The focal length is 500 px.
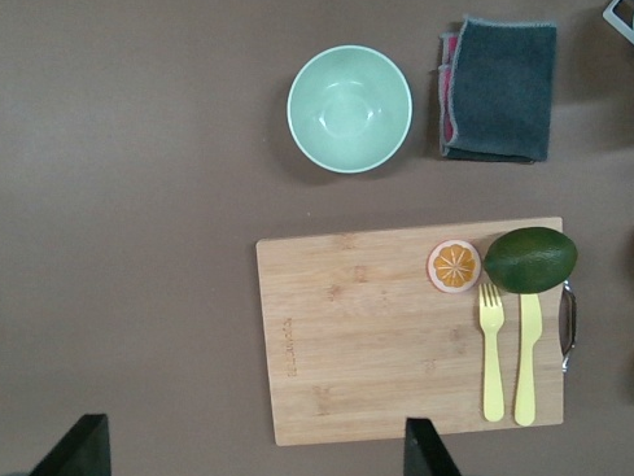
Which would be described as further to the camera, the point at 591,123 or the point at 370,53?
the point at 591,123

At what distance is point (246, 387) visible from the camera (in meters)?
0.57

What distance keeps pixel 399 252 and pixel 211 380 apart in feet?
0.85

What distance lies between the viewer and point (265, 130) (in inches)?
21.29

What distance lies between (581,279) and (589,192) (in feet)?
0.32

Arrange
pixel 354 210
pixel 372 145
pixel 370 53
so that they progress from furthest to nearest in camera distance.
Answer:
pixel 354 210
pixel 372 145
pixel 370 53

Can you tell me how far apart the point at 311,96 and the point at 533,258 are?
0.884 feet

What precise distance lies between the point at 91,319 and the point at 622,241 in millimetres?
602

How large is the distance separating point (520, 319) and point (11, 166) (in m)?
0.59

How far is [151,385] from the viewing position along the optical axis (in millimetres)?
570

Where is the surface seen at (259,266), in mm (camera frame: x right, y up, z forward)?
(-63, -31, 546)

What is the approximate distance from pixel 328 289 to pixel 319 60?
236mm

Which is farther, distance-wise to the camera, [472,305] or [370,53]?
[472,305]

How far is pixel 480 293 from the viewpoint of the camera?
1.801 ft

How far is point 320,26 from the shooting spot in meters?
0.53

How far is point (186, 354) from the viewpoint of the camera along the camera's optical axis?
0.57 meters

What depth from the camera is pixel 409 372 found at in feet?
1.85

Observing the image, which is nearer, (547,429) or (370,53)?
(370,53)

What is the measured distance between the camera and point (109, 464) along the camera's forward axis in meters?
0.15

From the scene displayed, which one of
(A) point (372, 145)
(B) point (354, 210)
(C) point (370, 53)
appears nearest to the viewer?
(C) point (370, 53)

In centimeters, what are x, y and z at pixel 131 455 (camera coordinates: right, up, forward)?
(-22.1, -25.9, 57.9)

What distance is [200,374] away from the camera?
1.870ft

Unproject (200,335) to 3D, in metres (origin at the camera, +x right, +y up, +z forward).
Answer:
(-0.133, -0.111, 0.565)
